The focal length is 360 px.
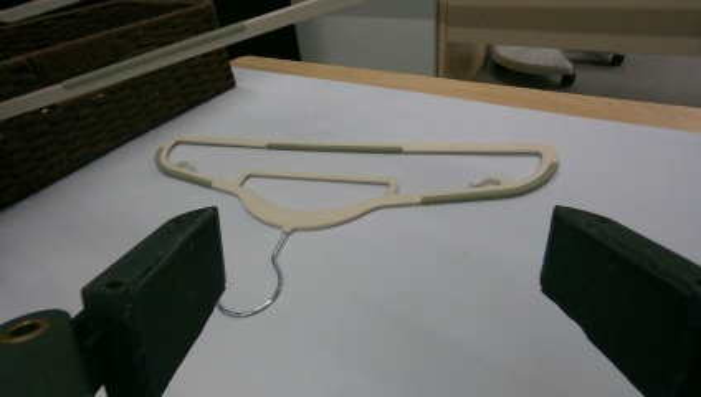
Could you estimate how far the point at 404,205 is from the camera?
0.293m

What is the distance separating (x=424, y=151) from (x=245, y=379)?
243mm

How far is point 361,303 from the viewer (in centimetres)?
22.9

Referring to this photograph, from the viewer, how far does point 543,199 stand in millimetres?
276

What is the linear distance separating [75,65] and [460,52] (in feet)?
5.082

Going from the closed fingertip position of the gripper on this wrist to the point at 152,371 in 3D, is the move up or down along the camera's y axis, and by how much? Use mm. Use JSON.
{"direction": "down", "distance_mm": 24}

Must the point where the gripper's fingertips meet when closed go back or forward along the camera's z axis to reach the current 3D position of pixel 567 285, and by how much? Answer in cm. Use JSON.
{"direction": "back", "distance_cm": 2.6}

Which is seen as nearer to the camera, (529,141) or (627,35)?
(529,141)

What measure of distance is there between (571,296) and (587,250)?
13mm

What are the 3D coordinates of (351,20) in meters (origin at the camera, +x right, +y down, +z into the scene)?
(0.006, -0.779, 1.574)

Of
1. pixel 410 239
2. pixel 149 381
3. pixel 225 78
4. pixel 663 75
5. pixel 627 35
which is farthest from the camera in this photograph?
pixel 663 75

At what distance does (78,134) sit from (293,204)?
0.278 m

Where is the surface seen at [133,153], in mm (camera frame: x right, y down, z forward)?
(-259, -54, 427)

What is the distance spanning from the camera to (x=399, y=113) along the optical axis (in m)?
0.414

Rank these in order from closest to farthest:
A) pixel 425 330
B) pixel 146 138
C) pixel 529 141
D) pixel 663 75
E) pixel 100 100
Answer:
pixel 425 330
pixel 529 141
pixel 100 100
pixel 146 138
pixel 663 75

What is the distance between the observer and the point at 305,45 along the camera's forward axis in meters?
1.788

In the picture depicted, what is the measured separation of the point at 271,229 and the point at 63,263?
17.4 centimetres

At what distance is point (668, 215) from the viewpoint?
24.7 centimetres

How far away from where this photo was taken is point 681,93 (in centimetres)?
148.0

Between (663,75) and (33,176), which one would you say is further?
(663,75)

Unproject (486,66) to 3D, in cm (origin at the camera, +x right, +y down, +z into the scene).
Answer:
(73.6, -70.4, 192.4)

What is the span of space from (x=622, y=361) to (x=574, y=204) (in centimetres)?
22.5

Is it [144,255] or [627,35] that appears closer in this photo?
[144,255]

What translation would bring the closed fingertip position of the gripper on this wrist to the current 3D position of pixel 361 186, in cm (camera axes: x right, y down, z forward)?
(0.1, -1.7, 20.9)

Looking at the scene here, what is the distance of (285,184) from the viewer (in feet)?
1.110

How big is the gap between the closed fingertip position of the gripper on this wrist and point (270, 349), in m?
0.141

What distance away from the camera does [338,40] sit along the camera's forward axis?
1.671 meters
